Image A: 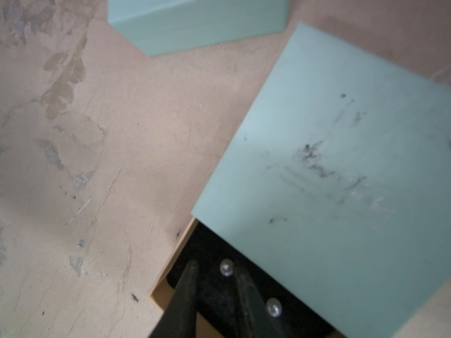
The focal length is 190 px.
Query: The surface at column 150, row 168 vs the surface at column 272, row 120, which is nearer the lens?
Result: The surface at column 272, row 120
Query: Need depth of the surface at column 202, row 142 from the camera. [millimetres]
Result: Around 129 mm
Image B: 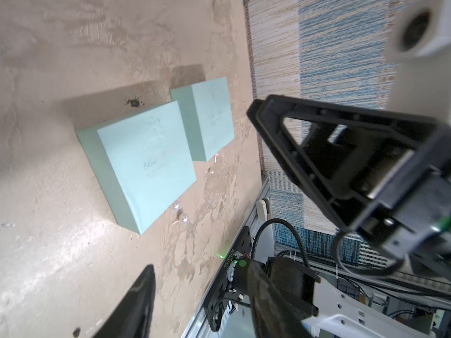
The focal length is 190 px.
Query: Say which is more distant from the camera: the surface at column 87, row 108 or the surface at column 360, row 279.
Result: The surface at column 360, row 279
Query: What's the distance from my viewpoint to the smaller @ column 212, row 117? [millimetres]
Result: Around 252 mm
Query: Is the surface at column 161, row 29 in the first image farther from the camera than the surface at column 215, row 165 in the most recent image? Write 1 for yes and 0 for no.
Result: 0
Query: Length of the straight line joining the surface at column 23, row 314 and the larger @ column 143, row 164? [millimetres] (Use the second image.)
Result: Around 123 mm
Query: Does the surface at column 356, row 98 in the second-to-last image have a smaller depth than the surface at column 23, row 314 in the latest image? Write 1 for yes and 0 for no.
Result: 1
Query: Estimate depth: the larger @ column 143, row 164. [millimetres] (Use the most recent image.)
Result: Around 157 mm
